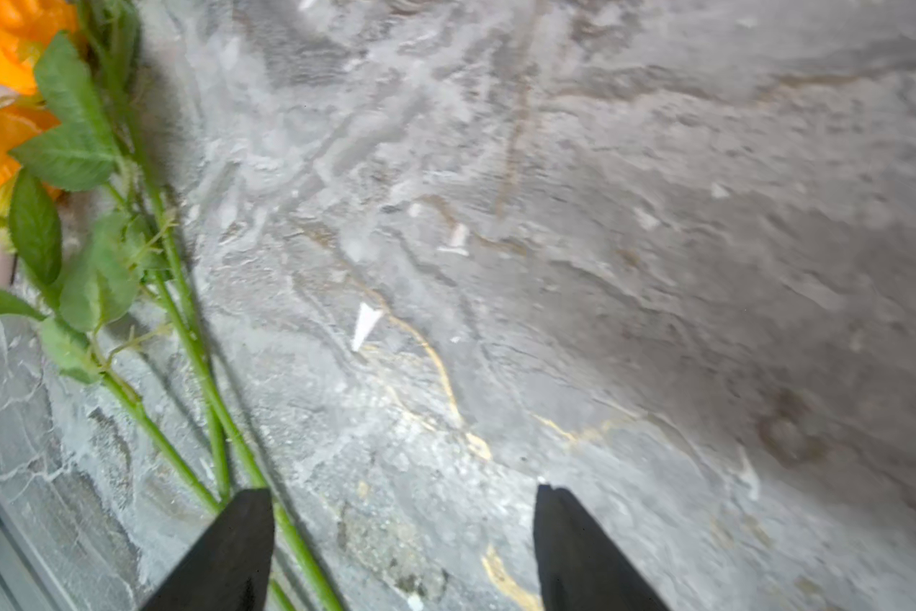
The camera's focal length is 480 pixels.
**Question:** Am I, at my fingertips, closer than 160 mm to the orange rose at x=9, y=14? Format: JSON
**Answer:** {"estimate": false}

**Question:** How far is the long leafy stem in front of your fingers, counting only the direction they point? Report lengths in mm. Format: JSON
**Answer:** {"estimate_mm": 147}

**Question:** Where is the long leafy stem left-right relative to the gripper fingers, and how far? Report lengths in mm. Format: JSON Use signs: + is right.
**Answer:** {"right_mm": -143}

